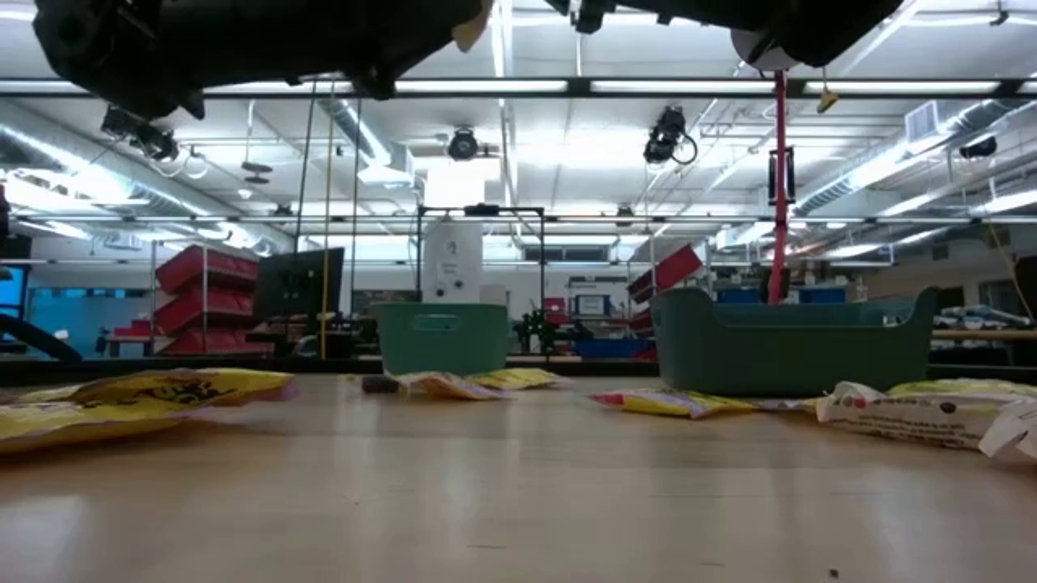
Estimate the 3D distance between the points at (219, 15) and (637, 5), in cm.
27.6
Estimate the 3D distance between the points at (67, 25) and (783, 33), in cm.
45.9
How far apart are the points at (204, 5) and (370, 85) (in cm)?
12.3
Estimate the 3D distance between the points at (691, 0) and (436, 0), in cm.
17.1
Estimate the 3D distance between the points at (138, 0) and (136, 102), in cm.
6.6
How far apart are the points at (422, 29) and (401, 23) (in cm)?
1.4
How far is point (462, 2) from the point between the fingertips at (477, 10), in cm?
1.8
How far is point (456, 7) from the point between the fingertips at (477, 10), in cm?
2.2
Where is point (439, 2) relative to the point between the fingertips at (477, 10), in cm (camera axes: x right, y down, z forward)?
-2.4, 0.6, -2.1
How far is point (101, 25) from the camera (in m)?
0.331
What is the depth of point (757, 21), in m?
0.356
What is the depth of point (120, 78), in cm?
34.8
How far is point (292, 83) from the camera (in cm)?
39.0
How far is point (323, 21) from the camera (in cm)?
29.7
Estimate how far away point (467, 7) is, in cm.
36.7
